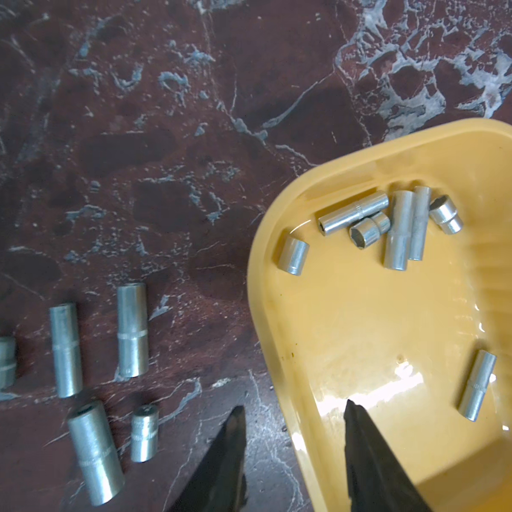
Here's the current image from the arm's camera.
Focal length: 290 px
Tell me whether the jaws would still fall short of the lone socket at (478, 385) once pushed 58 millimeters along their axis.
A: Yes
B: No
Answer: A: Yes
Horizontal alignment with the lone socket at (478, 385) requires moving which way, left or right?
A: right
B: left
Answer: A: right
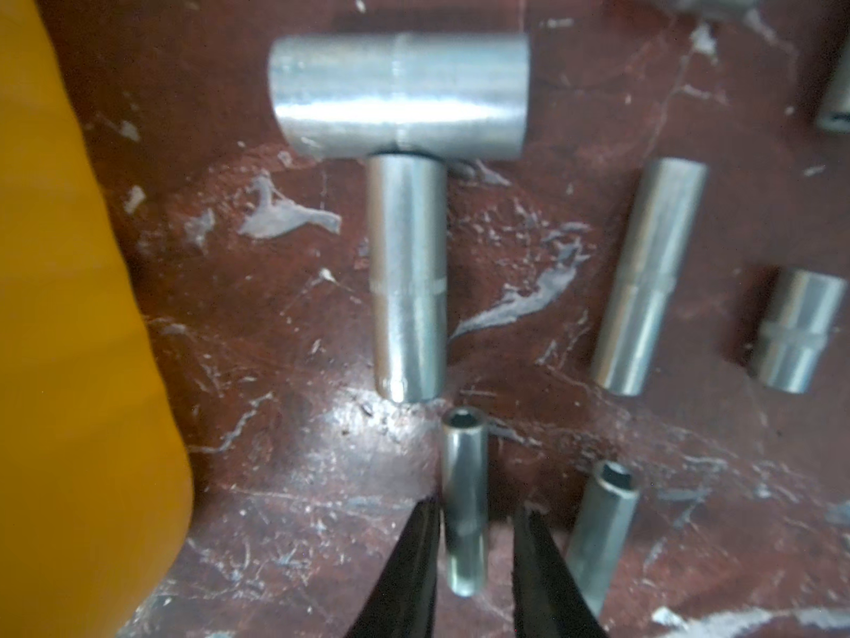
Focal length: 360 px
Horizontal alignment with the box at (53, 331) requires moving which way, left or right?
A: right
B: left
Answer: B: left
